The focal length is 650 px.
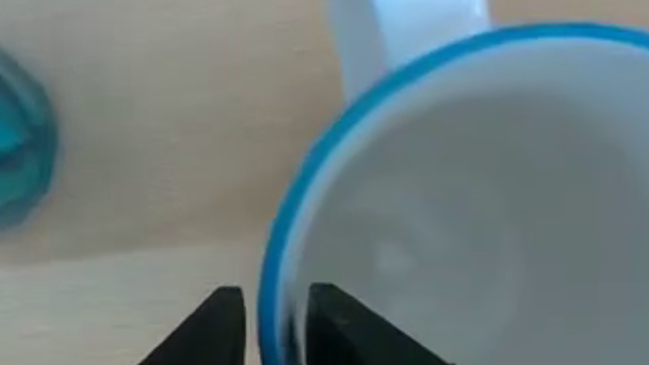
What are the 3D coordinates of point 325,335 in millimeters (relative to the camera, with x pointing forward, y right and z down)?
(89, 0, 21)

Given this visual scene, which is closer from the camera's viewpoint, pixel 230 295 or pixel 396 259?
pixel 230 295

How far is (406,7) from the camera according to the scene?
0.369ft

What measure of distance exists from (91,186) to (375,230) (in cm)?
8.9

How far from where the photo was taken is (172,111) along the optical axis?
20.1 cm

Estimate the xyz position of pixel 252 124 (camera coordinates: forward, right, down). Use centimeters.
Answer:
(20.3, -2.3, -1.8)

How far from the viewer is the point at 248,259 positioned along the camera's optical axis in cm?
20.2

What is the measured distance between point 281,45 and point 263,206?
0.050m

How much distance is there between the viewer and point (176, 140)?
7.91 inches

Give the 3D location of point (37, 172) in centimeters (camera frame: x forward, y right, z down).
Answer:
(17.9, -8.3, -0.3)

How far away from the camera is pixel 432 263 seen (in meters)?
0.182

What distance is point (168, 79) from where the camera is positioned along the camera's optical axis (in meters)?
0.201

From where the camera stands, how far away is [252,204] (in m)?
0.203

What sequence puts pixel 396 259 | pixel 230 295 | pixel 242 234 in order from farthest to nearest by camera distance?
pixel 242 234, pixel 396 259, pixel 230 295

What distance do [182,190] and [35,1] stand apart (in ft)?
0.253

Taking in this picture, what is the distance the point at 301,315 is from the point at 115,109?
12.5 centimetres

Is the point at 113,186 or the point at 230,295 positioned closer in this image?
the point at 230,295

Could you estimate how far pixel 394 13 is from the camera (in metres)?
0.112

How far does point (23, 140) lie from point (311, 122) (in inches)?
3.40

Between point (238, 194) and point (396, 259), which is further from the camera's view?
point (238, 194)

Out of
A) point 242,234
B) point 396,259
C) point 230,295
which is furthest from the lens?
point 242,234

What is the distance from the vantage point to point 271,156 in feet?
0.667
